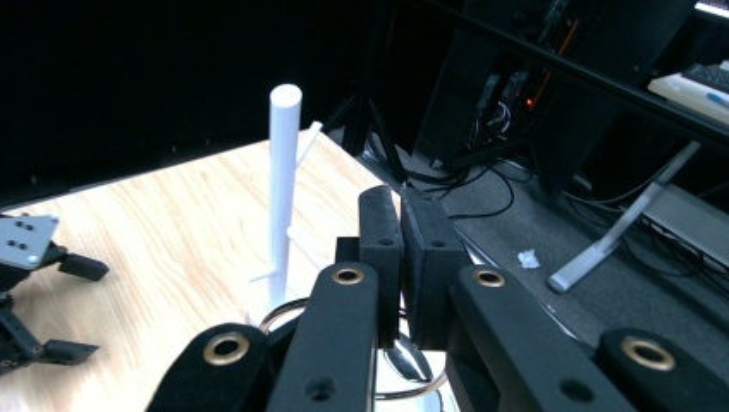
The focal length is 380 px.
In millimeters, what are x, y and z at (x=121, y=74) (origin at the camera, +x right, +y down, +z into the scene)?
(-680, -368, 1039)

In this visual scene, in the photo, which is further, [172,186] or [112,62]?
[112,62]

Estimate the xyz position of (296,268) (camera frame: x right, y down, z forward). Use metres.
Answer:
(-0.083, 0.078, 0.462)

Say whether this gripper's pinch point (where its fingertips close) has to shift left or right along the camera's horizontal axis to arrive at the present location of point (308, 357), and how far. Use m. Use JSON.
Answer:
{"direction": "left", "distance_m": 0.017}

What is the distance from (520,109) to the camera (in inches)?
72.45

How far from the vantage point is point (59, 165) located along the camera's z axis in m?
1.103

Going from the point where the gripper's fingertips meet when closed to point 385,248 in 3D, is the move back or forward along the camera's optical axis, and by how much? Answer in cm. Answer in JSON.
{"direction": "back", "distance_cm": 3.2}

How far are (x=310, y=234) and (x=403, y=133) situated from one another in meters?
1.337

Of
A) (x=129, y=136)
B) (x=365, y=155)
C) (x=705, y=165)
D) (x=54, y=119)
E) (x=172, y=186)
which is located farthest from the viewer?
(x=365, y=155)

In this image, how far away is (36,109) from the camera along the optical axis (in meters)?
0.967

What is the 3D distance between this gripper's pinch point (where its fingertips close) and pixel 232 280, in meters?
0.368

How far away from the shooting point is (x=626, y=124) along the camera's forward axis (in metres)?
1.683

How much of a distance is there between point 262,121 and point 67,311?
1.165m

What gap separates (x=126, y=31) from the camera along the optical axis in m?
0.986

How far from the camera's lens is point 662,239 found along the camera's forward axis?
1712 millimetres

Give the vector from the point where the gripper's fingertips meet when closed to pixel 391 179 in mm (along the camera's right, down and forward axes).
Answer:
(112, -123, 1549)

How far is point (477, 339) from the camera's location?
0.209 feet

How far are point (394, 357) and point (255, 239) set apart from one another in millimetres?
277

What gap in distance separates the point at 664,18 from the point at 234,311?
1.476 meters

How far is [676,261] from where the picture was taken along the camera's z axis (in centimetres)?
162.8

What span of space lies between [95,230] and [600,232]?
6.067ft

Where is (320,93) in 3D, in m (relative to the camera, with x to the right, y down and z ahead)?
(-0.180, -0.468, 1.557)

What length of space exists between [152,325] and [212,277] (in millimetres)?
78

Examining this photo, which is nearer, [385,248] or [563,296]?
[385,248]

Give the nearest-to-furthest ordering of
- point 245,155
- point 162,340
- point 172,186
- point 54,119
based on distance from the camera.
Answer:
point 162,340 → point 172,186 → point 245,155 → point 54,119

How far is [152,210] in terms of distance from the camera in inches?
19.42

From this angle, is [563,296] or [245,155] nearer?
[245,155]
